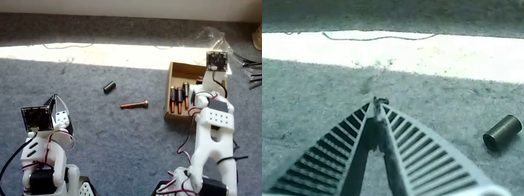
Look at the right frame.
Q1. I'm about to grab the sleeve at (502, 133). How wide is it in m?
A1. About 0.020 m.

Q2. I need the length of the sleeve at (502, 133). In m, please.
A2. About 0.039 m.

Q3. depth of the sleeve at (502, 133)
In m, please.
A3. About 0.277 m.

